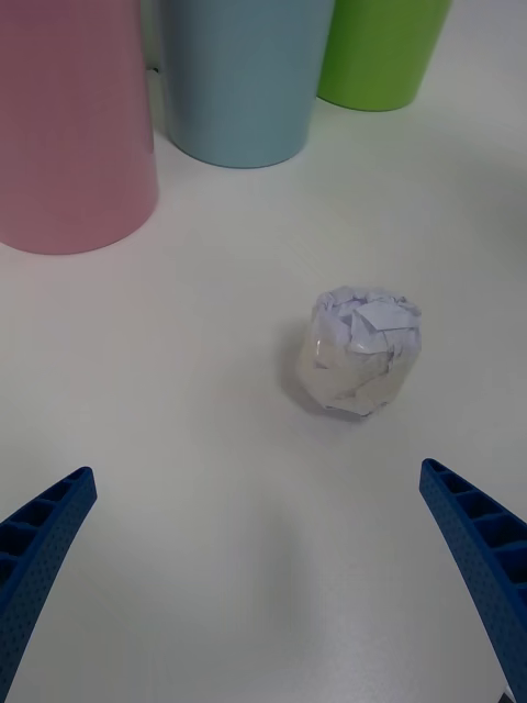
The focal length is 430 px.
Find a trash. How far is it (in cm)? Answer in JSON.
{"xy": [351, 349], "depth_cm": 23.5}
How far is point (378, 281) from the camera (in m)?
0.350
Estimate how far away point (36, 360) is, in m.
0.292
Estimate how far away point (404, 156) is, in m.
0.454
